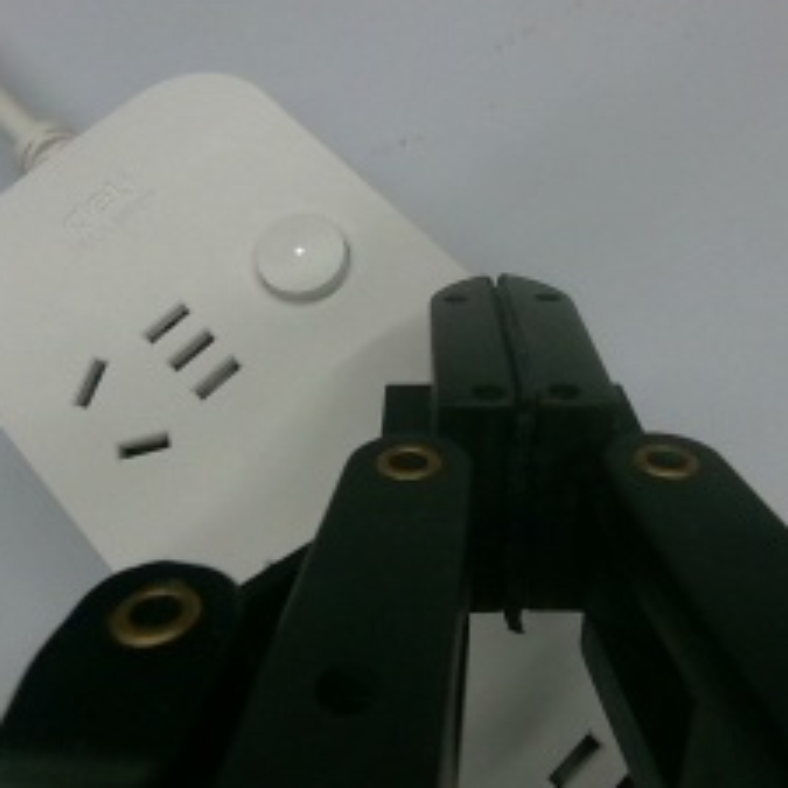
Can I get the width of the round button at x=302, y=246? About 1.4 cm.
